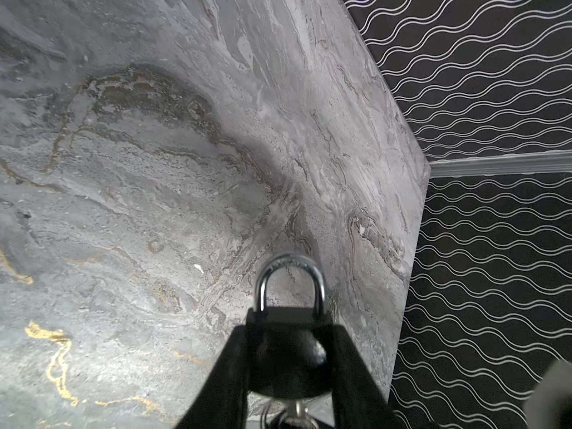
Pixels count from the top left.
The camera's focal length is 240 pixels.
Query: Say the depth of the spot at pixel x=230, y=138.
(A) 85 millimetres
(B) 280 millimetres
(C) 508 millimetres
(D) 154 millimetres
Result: B
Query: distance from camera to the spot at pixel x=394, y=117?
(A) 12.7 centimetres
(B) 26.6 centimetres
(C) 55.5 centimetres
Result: C
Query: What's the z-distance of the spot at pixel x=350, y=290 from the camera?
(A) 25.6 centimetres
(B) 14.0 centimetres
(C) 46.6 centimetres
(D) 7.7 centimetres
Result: C
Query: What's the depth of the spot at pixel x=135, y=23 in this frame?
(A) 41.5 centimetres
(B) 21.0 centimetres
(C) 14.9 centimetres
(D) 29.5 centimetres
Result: B
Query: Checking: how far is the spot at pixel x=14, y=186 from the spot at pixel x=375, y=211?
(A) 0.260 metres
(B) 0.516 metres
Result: B
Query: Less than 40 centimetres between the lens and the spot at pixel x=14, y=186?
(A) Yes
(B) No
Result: A
